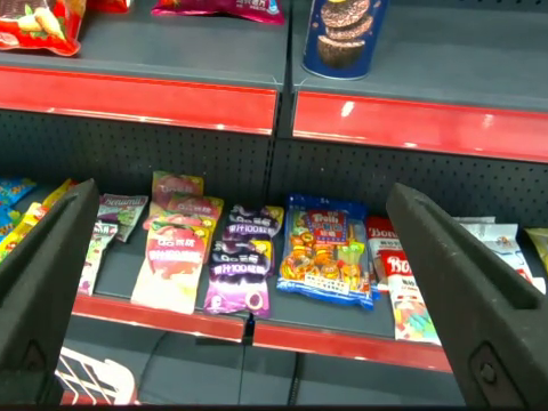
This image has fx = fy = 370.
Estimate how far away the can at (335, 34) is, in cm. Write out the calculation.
True size ≈ 5.9 cm
Edges: (307, 30), (375, 41)
Size in pixels = √((375 − 307)² + (41 − 30)²) = 69 px
Depth = focal length × true size / size in pixels = 370 × 5.9 / 69 = 31.6 cm
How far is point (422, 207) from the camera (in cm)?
11.2
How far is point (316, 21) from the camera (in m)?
0.33
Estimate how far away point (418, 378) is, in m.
0.95
